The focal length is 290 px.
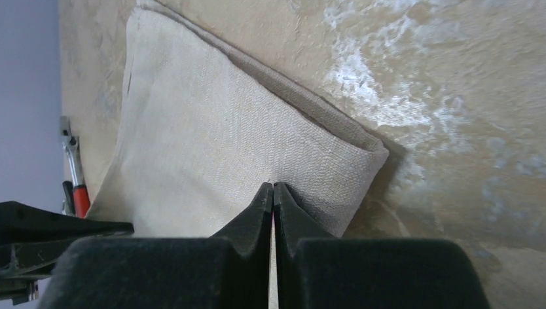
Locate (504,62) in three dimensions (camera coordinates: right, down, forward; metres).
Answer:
(0.071, -0.028, 0.086)

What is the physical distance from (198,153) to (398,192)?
0.140 m

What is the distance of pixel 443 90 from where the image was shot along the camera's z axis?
0.098m

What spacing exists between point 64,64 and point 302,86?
1.593 feet

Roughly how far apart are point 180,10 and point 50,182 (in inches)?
21.94

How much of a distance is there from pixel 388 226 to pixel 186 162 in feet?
0.503

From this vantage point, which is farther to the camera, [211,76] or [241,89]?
[211,76]

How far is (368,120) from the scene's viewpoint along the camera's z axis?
0.118 metres

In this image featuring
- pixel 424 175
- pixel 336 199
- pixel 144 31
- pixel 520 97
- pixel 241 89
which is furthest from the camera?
pixel 144 31

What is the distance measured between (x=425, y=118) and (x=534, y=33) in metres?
0.036

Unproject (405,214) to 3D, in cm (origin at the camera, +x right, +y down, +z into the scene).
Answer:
(5.2, 2.4, 11.1)

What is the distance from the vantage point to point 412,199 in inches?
4.28

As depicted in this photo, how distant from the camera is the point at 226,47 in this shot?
0.175 meters

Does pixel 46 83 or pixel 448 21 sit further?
pixel 46 83

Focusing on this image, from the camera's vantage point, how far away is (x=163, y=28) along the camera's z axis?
0.219 m

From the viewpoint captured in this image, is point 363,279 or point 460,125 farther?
point 460,125

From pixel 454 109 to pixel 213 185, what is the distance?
0.148 meters

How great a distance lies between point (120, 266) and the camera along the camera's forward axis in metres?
0.032

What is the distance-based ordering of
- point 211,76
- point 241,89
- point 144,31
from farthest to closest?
1. point 144,31
2. point 211,76
3. point 241,89

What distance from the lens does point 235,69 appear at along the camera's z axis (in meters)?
0.167

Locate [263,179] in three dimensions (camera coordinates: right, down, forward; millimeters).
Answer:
(-5, 14, 160)

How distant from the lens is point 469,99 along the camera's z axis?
0.093 m

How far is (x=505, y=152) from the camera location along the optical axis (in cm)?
8.8
